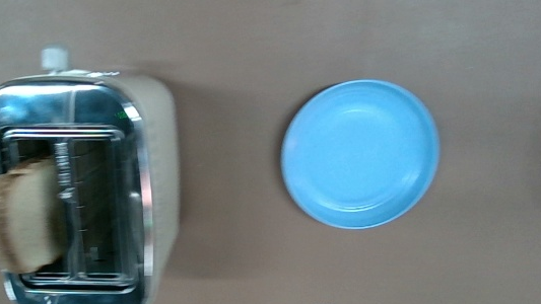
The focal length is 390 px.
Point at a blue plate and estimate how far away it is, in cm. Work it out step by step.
Location: (360, 152)
Opposite edges: (280, 154), (438, 154)
Size in the image = 438 - 280 = 158 px
Real size: about 20.4 cm
Distance from the camera = focal length * real size / size in the image = 390 * 20.4 / 158 = 50.4 cm
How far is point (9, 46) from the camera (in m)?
0.508
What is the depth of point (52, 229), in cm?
37.8
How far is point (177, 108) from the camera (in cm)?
52.2
